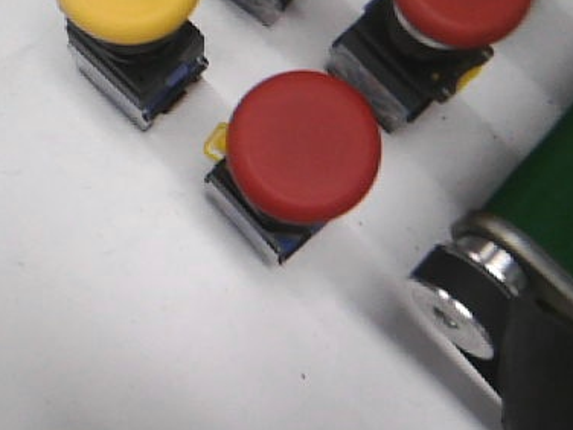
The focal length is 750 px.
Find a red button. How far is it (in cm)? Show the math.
Position in the image: (304, 134)
Edge pixels: (227, 147), (380, 147)
Span in pixels = 380 − 227 = 153 px
True span ≈ 3.7 cm
Depth = focal length × true span ÷ span in pixels = 750 × 3.7 ÷ 153 = 18.1 cm
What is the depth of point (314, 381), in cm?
24.1
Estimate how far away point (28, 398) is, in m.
0.231
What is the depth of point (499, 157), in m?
0.262
